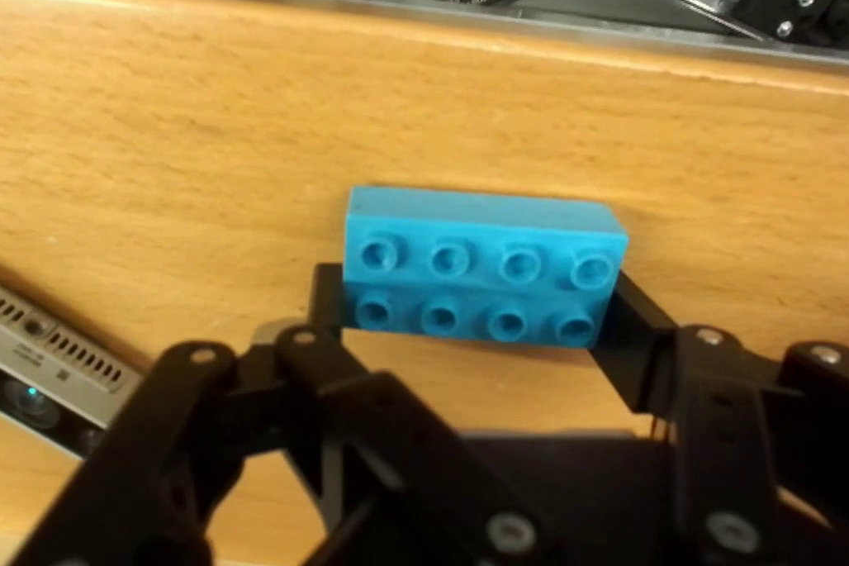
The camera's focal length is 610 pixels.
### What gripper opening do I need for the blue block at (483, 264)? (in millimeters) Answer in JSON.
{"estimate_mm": 38}

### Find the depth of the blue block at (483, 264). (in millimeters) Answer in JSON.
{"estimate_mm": 148}

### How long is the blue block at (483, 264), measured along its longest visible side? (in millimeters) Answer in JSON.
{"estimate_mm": 66}

